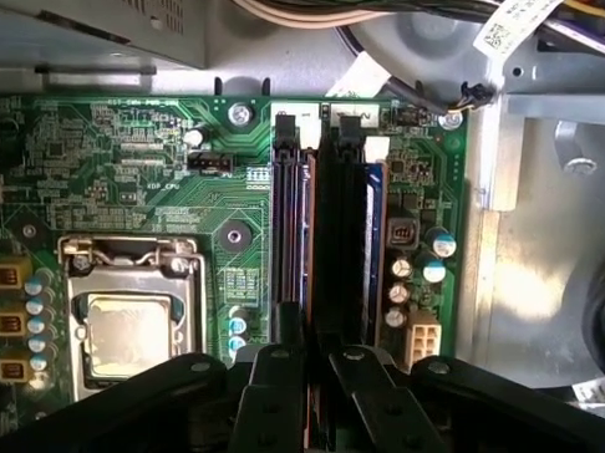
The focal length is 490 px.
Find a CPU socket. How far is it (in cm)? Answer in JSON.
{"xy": [136, 300], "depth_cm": 17.6}
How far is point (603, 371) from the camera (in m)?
0.186
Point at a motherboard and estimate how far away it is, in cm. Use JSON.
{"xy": [70, 242], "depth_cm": 17.4}
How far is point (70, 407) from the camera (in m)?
0.087
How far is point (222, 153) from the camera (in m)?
0.168
